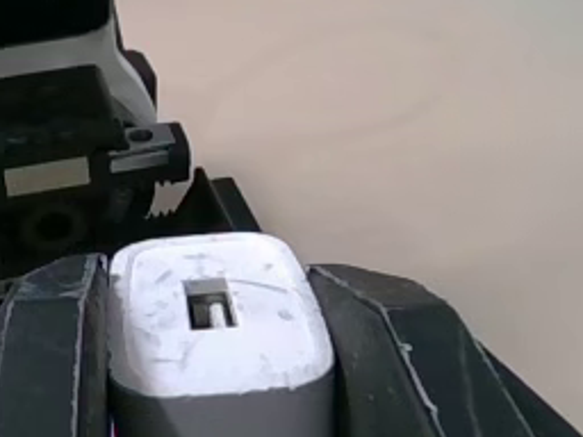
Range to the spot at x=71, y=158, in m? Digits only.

0.182

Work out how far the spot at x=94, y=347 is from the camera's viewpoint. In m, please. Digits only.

0.076

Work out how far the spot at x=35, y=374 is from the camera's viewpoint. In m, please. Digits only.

0.069

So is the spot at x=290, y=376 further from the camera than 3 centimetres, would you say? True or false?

true

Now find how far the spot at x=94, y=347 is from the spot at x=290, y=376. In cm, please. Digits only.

1.8

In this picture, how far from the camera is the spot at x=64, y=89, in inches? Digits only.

7.5

